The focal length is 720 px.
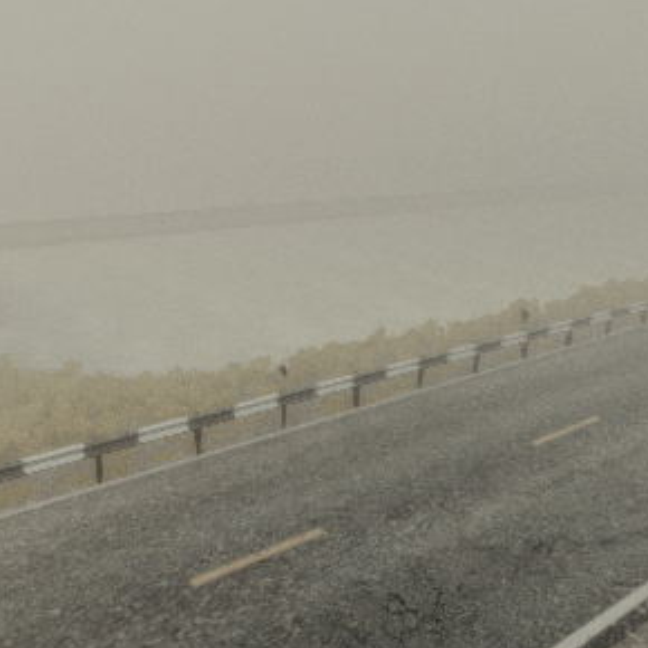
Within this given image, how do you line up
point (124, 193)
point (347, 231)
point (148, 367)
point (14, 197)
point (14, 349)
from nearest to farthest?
point (148, 367) → point (14, 349) → point (347, 231) → point (14, 197) → point (124, 193)

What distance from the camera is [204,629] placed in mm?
8791

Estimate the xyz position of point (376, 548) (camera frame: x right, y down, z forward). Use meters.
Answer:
(0.75, 3.29, 10.53)

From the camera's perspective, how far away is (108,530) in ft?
35.9

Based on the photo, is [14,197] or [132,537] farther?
[14,197]

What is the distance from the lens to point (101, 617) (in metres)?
8.94

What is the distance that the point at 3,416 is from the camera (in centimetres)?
1554

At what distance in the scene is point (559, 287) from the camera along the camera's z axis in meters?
31.8

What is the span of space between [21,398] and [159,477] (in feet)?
20.5

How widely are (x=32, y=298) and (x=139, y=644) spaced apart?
22322 millimetres

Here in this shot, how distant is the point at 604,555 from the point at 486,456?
3206mm

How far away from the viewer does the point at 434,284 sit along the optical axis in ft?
106

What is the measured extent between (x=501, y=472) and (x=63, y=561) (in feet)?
24.4

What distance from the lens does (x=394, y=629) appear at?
8.92 m

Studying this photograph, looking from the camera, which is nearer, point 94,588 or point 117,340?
point 94,588

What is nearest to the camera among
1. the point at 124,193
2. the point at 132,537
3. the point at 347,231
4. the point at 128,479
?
the point at 132,537

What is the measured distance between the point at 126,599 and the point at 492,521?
221 inches

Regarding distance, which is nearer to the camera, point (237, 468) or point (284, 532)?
point (284, 532)

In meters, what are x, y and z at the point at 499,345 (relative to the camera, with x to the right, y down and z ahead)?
(4.51, 0.55, 18.68)

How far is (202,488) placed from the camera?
1231 cm

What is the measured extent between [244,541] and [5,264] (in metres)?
29.6
